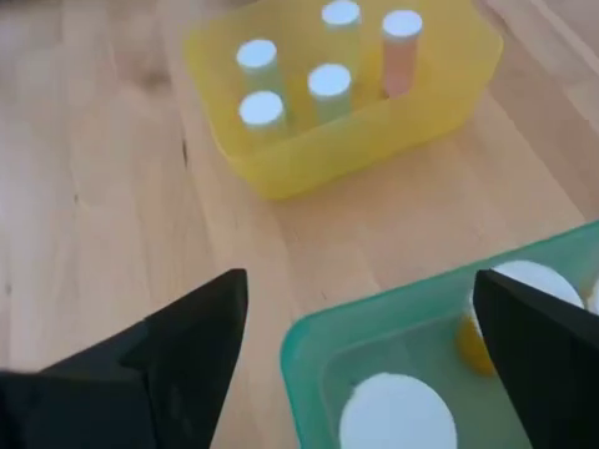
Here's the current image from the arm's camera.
- Estimate the distance from the fingertips to the green bin at (342, 326). (Unit: cm) Tell me briefly.
- 14.0 cm.
